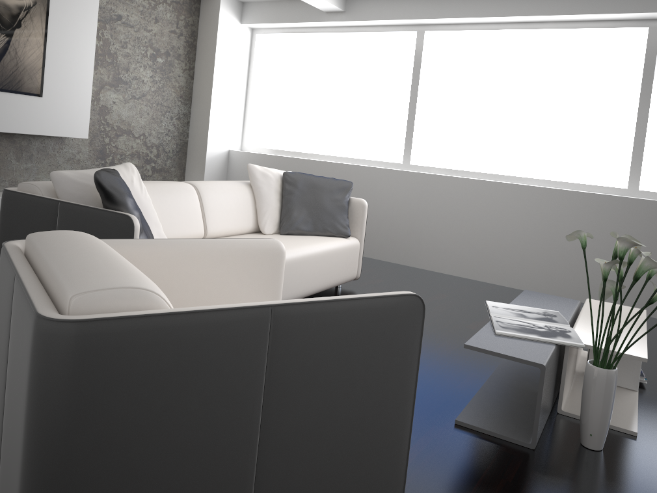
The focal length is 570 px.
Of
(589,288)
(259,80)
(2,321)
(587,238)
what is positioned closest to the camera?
(2,321)

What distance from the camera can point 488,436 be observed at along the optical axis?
223 centimetres

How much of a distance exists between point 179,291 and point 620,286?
1.57 metres

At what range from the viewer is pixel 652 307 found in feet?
14.3

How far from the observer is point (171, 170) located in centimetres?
603

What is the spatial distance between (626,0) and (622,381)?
2.98m

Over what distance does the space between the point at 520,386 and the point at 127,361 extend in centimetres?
208

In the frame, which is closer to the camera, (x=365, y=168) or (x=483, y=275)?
(x=483, y=275)

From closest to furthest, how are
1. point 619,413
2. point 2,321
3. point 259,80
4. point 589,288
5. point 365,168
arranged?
point 2,321 → point 589,288 → point 619,413 → point 365,168 → point 259,80

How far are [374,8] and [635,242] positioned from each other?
13.0 ft

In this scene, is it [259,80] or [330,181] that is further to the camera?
[259,80]

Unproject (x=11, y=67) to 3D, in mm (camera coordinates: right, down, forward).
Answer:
(-2345, -1314, 4109)

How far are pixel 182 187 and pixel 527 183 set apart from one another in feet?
9.84

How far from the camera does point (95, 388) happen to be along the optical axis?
1.07m

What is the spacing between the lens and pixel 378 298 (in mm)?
1424

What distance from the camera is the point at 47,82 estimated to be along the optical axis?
4.37 meters

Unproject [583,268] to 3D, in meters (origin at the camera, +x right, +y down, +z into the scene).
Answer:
(2.01, 0.17, 4.57)

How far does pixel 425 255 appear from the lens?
17.2 ft

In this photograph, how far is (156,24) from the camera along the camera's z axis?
547 centimetres

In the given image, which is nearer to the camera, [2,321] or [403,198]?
[2,321]

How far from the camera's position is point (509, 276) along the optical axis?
16.0ft

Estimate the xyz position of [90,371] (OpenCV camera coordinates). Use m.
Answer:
(-0.42, 0.22, 1.05)

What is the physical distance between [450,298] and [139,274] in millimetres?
3313
